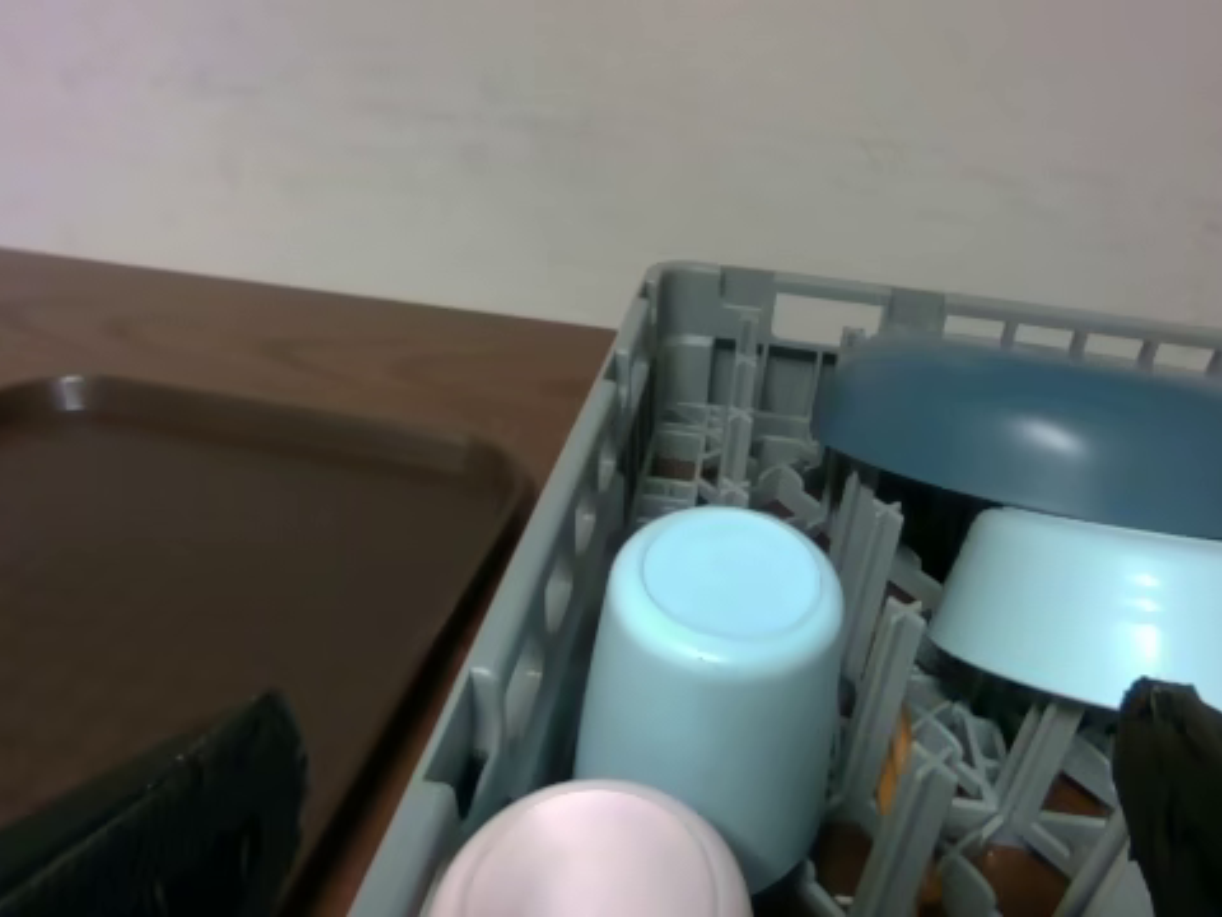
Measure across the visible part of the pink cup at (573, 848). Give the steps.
Physical size: about 4.6 cm
Opposite edges: (462, 848), (726, 848)
Size in pixels = 726 - 462 = 264 px
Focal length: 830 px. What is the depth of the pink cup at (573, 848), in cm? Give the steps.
Depth = focal length * physical size / size in pixels = 830 * 4.6 / 264 = 14.5 cm
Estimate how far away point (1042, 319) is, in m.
0.45
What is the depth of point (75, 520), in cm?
36.7
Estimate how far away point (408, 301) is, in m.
0.63
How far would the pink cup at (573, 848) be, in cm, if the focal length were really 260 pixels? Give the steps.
Depth = focal length * physical size / size in pixels = 260 * 4.6 / 264 = 4.5 cm
